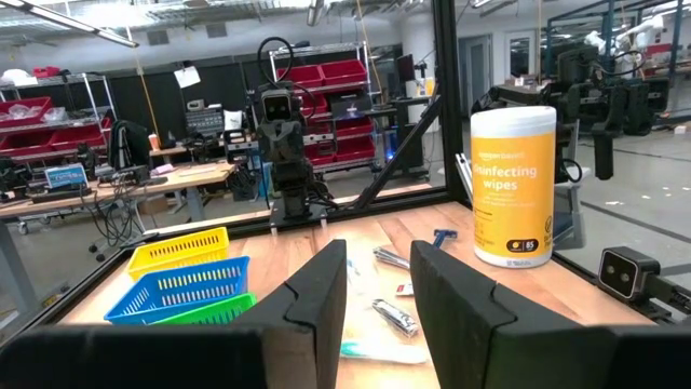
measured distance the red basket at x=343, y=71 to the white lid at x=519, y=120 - 4.2 m
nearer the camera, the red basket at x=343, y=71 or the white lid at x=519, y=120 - the white lid
